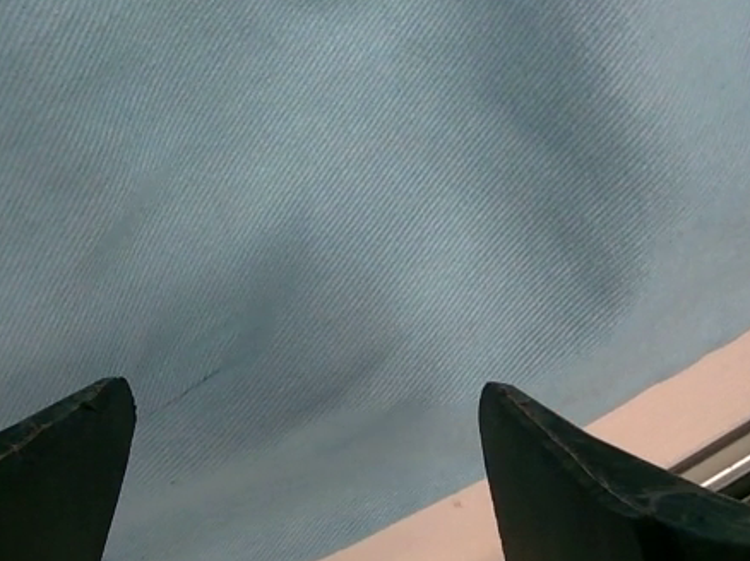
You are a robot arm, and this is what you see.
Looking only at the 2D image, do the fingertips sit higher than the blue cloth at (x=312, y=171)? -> No
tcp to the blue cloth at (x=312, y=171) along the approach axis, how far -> About 2.5 in
